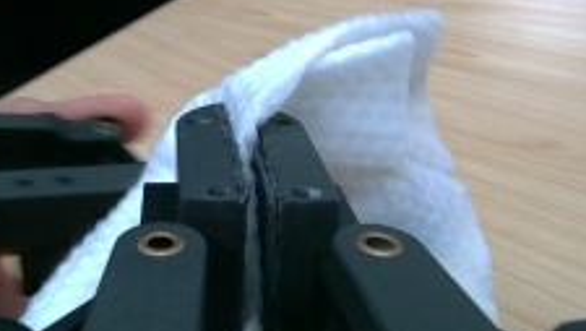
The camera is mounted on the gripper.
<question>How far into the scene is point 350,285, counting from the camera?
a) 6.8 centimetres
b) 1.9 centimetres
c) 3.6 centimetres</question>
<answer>a</answer>
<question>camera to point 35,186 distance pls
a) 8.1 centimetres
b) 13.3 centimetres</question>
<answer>b</answer>
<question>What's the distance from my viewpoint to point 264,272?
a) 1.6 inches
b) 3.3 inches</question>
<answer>b</answer>
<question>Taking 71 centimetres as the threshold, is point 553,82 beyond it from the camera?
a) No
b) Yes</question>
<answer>a</answer>
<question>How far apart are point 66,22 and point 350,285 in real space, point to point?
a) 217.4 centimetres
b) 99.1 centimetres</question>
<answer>b</answer>
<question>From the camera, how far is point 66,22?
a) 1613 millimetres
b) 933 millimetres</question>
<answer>b</answer>
